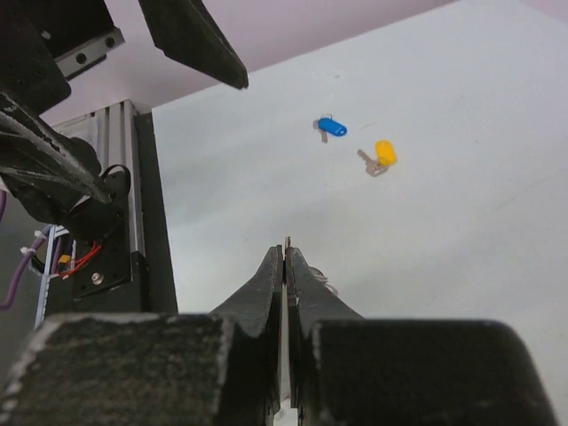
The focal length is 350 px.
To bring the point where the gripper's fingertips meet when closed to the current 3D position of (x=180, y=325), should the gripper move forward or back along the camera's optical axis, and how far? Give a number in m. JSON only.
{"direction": "back", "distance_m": 0.115}

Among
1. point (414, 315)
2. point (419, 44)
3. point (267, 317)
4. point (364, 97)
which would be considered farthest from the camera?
point (419, 44)

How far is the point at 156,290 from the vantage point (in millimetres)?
412

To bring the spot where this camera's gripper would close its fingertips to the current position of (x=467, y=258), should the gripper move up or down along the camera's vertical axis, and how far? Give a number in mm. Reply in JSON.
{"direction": "down", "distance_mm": 28}

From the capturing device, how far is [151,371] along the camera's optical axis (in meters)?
0.031

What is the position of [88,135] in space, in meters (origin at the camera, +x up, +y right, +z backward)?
(0.142, -0.356, -0.613)

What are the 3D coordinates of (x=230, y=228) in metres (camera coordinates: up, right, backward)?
(-0.017, -0.072, -0.436)

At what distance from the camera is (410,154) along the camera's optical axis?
455mm

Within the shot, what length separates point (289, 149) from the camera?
0.500 meters

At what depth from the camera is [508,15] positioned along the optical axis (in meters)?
0.606

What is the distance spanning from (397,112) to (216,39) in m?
0.388

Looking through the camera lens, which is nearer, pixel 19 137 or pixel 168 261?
pixel 19 137

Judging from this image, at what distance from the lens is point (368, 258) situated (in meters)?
0.378

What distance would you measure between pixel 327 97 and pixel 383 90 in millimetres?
89

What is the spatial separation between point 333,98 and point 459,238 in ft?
0.984

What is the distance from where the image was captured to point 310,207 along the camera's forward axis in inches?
17.04

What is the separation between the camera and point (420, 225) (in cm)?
39.0

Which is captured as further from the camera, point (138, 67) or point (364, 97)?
point (138, 67)

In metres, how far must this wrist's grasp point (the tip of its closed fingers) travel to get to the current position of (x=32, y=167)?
0.121

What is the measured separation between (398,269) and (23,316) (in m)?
0.440

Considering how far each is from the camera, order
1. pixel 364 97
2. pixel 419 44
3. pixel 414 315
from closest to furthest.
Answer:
pixel 414 315
pixel 364 97
pixel 419 44

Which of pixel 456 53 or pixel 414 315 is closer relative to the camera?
pixel 414 315

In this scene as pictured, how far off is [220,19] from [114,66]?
0.205m

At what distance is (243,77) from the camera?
189mm

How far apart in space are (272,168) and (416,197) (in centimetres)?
19.3

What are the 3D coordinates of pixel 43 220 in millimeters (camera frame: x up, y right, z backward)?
(-6, -274, -384)

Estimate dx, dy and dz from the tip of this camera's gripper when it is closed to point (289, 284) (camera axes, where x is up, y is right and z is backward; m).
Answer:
(-0.003, 0.002, 0.049)
